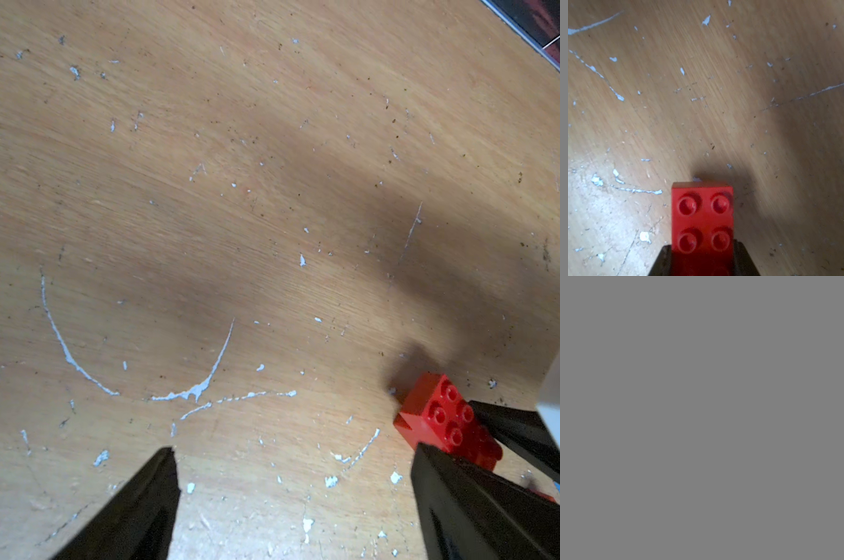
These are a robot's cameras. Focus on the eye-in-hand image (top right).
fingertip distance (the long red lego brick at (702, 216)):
27 millimetres.
